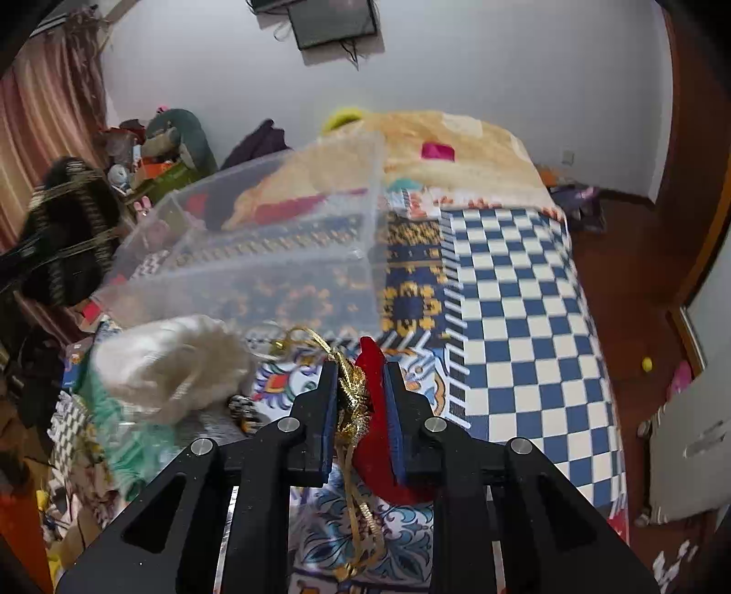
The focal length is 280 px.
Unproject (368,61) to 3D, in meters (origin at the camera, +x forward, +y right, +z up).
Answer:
(1.020, 0.054, 1.195)

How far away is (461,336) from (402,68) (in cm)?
147.4

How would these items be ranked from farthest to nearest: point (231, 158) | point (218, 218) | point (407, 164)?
point (231, 158), point (407, 164), point (218, 218)

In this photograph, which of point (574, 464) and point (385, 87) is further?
point (385, 87)

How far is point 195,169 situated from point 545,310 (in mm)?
1838

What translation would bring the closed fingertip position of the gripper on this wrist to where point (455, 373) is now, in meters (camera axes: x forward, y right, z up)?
(0.015, 0.053, -0.002)

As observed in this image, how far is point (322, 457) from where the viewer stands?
67 mm

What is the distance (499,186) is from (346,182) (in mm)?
415

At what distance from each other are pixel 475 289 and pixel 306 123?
1.550 m

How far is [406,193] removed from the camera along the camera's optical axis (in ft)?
1.241

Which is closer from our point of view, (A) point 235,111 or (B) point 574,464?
(B) point 574,464

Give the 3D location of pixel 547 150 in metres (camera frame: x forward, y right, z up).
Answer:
(1.170, 1.089, 0.878)

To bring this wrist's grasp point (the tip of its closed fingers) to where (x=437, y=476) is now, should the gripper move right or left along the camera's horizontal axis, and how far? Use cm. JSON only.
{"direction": "right", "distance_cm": 2.0}

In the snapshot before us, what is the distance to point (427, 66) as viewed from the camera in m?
0.995

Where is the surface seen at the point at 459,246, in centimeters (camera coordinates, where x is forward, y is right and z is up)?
(20.5, 7.9, 4.3)

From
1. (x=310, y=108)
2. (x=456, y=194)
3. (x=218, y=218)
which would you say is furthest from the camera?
(x=310, y=108)

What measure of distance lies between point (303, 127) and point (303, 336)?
1556 millimetres

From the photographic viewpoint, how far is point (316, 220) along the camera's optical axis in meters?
0.272

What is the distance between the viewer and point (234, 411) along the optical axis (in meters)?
0.139

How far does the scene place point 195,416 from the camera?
0.121 m

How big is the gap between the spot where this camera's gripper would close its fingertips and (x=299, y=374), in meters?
0.051

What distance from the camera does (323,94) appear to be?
1.183 m

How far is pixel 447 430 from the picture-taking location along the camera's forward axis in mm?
71

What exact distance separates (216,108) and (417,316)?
71.22 inches

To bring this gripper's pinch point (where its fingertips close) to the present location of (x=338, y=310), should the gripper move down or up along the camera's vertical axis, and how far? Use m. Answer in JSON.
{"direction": "up", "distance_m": 0.032}

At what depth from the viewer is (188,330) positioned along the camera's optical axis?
11.9 cm

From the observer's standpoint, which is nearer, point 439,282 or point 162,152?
point 439,282
